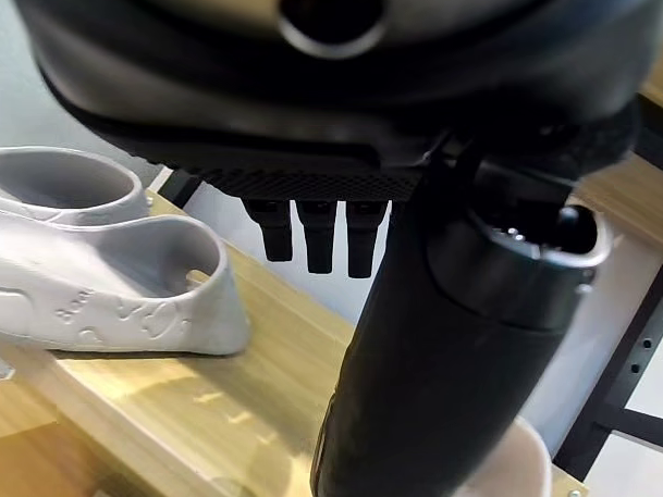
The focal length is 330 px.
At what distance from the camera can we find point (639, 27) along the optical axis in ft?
0.134

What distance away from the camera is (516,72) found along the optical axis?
0.144 ft

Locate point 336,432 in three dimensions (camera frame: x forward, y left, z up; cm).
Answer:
(8.7, -0.2, -4.9)

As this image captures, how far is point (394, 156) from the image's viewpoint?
0.060m

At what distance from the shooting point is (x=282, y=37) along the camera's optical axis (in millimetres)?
45

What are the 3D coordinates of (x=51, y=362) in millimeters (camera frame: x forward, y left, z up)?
(135, 110, -45)

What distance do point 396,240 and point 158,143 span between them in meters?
0.047

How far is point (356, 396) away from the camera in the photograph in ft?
0.256

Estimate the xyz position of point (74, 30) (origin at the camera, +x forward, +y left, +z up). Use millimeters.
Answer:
(48, 36, 30)

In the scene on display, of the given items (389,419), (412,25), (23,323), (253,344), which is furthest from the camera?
(253,344)

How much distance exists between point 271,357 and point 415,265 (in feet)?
0.781

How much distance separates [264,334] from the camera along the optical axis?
29.2 centimetres

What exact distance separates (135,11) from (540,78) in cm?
5.5

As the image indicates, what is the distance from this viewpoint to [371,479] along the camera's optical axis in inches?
3.18

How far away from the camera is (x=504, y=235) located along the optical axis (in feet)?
0.164

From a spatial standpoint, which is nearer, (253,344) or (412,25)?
(412,25)

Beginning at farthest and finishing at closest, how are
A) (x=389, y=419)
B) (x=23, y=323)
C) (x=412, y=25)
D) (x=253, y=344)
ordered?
(x=253, y=344) → (x=23, y=323) → (x=389, y=419) → (x=412, y=25)

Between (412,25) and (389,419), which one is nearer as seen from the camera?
(412,25)

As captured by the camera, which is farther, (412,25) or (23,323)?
(23,323)

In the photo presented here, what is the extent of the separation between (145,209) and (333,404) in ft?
0.671

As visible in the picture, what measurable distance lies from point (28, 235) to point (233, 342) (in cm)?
12.8

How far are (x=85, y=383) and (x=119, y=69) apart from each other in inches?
5.00

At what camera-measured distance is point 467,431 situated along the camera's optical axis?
6.7cm
